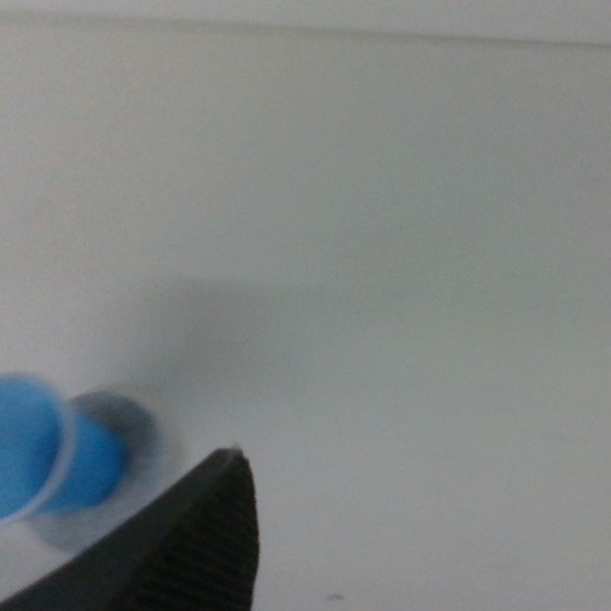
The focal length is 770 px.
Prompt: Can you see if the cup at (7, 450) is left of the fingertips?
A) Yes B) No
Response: A)

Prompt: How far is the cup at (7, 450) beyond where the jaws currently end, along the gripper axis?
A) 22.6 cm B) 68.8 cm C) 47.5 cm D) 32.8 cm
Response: A)

